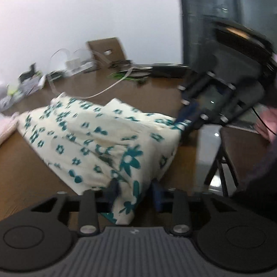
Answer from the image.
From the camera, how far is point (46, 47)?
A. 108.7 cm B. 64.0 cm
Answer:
B. 64.0 cm
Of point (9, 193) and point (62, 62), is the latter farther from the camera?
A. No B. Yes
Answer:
B. Yes
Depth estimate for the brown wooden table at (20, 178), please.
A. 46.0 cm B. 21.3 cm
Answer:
B. 21.3 cm
